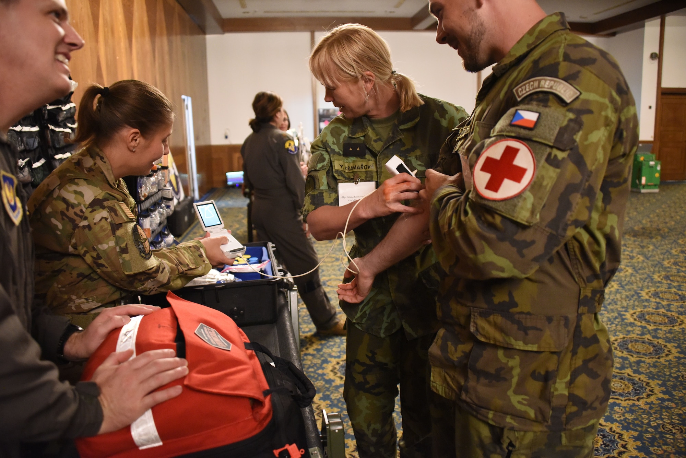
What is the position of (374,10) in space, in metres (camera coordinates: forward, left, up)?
(10.55, -0.68, 4.81)

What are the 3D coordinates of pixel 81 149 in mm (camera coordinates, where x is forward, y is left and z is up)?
(1424, 776, 235)

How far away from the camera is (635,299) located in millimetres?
3943

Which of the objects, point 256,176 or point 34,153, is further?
point 256,176

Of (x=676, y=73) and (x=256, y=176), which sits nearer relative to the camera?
(x=256, y=176)

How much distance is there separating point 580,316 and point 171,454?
33.4 inches

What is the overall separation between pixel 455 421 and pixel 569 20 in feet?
42.1

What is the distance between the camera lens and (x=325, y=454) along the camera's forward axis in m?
1.16

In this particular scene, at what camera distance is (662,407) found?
243 centimetres

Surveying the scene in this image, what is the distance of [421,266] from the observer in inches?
60.7

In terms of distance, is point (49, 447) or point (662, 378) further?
point (662, 378)

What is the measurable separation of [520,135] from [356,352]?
1.01m

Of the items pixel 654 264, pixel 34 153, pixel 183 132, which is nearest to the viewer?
pixel 34 153

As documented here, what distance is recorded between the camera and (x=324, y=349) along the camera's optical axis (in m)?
3.18

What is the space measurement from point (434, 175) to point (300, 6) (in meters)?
9.92

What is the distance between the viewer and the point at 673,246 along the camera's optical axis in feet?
18.0

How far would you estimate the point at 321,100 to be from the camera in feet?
38.4

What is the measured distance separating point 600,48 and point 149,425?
1.11 metres

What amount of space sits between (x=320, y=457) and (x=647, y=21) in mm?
12497

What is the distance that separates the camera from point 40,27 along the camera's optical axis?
852mm

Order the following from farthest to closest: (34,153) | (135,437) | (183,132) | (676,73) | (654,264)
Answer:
1. (676,73)
2. (183,132)
3. (654,264)
4. (34,153)
5. (135,437)

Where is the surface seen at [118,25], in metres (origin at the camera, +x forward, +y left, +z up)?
(4.39, 2.06, 1.86)

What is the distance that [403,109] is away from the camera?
1.54 m
